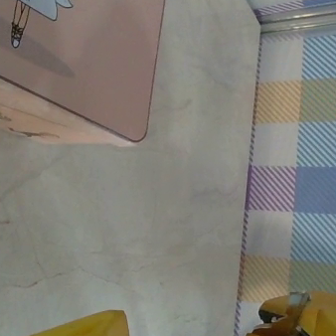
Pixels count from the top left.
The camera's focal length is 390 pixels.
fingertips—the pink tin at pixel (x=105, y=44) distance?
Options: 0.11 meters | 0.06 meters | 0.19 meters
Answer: 0.19 meters
